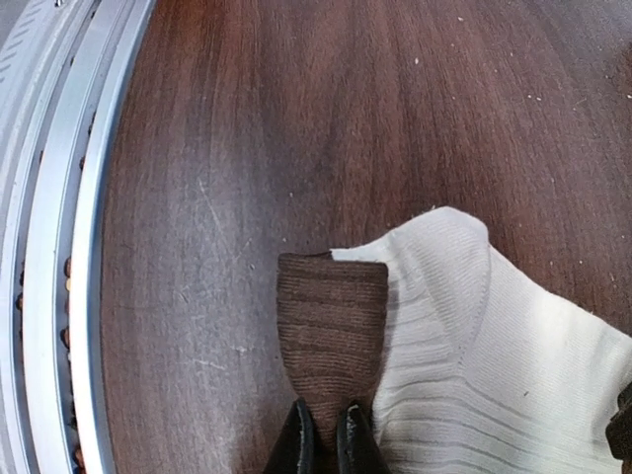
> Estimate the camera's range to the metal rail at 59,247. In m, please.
0.109 m
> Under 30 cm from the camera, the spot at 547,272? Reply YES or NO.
YES
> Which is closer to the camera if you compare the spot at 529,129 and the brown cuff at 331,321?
The brown cuff at 331,321
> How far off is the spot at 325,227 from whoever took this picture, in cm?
11.3 cm
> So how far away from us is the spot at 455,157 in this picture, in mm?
121 mm
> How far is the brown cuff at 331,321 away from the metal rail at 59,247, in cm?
11.3 cm
